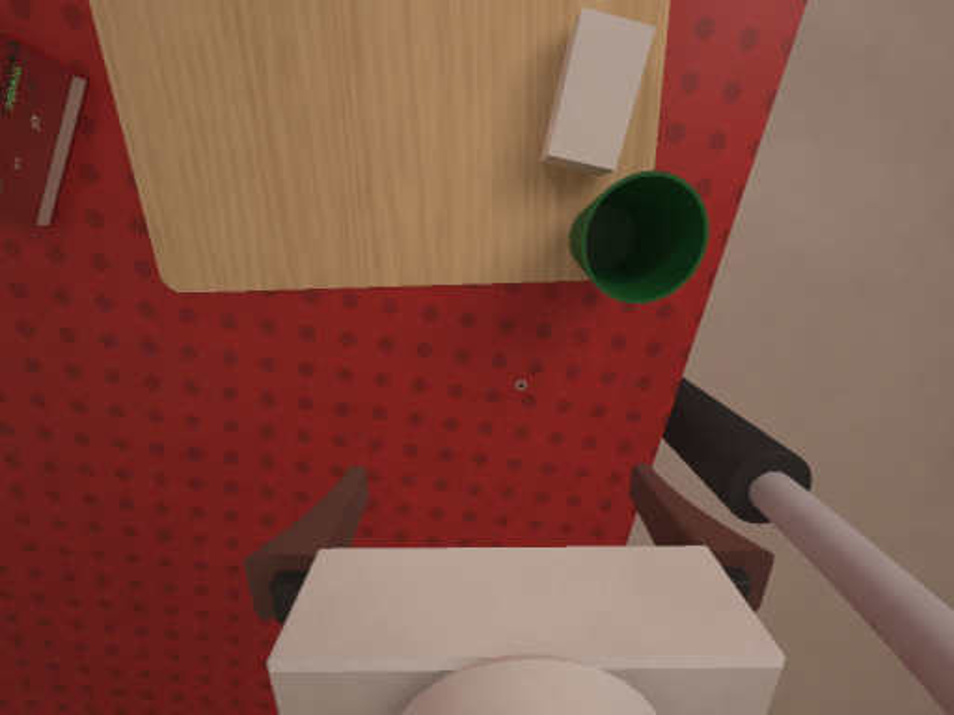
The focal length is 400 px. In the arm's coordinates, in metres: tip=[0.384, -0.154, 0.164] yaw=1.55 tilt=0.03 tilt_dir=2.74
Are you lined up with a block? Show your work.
Block: at (597, 92)
Spot straight below the gripper: (481, 337)
Gap right in the picture ≈ 0.084 m
Gap up in the picture ≈ 0.197 m
Picture right, in the arm's axes = (cos(yaw), sin(yaw)) = (cos(1.55), sin(1.55)) = (0.021, 1.000)
Picture up, in the arm's axes = (-sin(yaw), cos(yaw)) = (-1.000, 0.021)
Move = gap right × picture right + gap up × picture up = 0.084 × (0.021, 1.000) + 0.197 × (-1.000, 0.021) = (-0.195, 0.088) m
New position = tip + move = (0.384, -0.154) + (-0.195, 0.088) = (0.189, -0.066) m
Length of the move = √((-0.195)² + 0.088²) = 0.214 m
Lined up (within 0.02 m)? 0.214 ≥ 0.02, so no
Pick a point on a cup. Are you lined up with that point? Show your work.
Cup: at (641, 237)
Spot straight below the gripper: (481, 337)
Gap right in the picture ≈ 0.137 m
Gap up in the picture ≈ 0.093 m
Picture right, in the arm's axes = (cos(yaw), sin(yaw)) = (cos(1.55), sin(1.55)) = (0.021, 1.000)
Picture up, in the arm's axes = (-sin(yaw), cos(yaw)) = (-1.000, 0.021)
Move = gap right × picture right + gap up × picture up = 0.137 × (0.021, 1.000) + 0.093 × (-1.000, 0.021) = (-0.090, 0.139) m
New position = tip + move = (0.384, -0.154) + (-0.090, 0.139) = (0.294, -0.015) m
Length of the move = √((-0.090)² + 0.139²) = 0.166 m
Lined up (within 0.02 m)? 0.166 ≥ 0.02, so no
